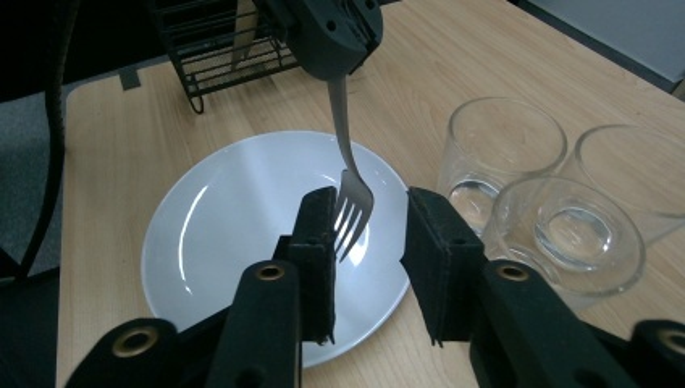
- Between point [79, 259] and point [676, 78], which is nearer the lens?
= point [79, 259]
- In this picture, how far from the camera is point [624, 345] in meters? Round it. Digits only.
= 0.06
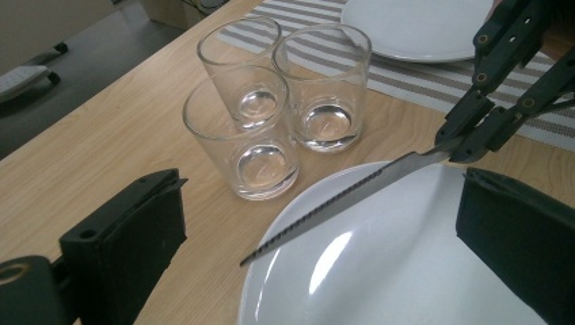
- Between point [545, 69] and point [479, 229], which is nearer the lens?
= point [479, 229]
- In this picture, how far from the camera is point [175, 184] in meters? Round it. Digits only.
= 0.09
